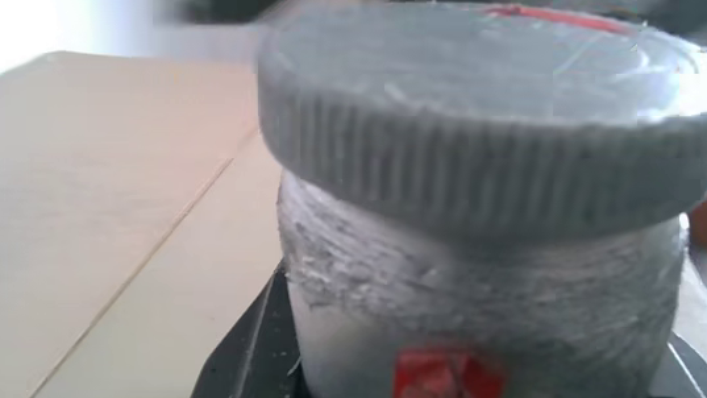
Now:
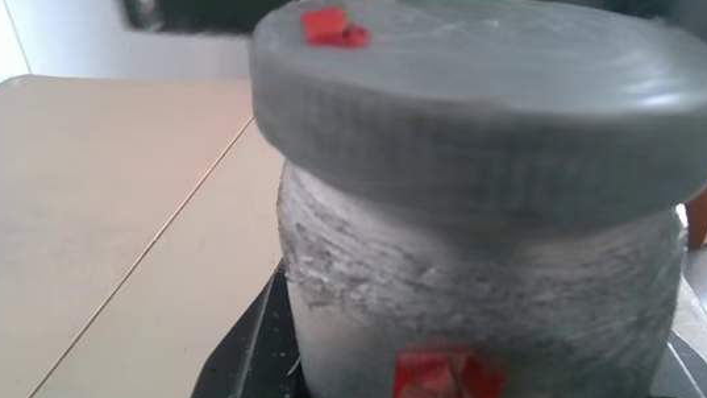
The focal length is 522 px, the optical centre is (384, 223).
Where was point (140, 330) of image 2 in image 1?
[170, 296]
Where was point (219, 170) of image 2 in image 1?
[245, 150]
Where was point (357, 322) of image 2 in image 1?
moved
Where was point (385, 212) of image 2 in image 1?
moved
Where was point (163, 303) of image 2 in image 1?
[192, 273]
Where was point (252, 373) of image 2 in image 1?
on the gripper
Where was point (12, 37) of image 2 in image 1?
[47, 15]
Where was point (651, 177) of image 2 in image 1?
on the gripper
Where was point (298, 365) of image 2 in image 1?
on the gripper
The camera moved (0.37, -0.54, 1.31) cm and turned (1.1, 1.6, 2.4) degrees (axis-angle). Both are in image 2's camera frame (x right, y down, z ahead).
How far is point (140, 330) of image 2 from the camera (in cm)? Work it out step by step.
In image 1: (170, 296)
Lens distortion: small
With the camera's turn undone = (170, 296) rotated by (-1.1, -1.6, -2.4) degrees = (156, 317)
Parallax in x = 156 − 140 = 16 px
Pixels from centre = 156 − 384 = -228 px
Depth = (focal length × move right − pixels from centre × move ahead) ÷ parallax = (522 × 0.37 − (-228) × 1.31) ÷ 16 = (193.14 − (-298.68)) ÷ 16 = 491.82 ÷ 16 = 30.7 cm
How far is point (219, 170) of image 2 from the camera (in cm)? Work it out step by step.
In image 1: (245, 150)
Lens distortion: small
With the camera's turn undone = (245, 150) rotated by (-1.1, -1.6, -2.4) degrees = (227, 166)
Parallax in x = 227 − 219 = 8 px, too small to triangulate
Depth by eye ≈ 47.6 cm
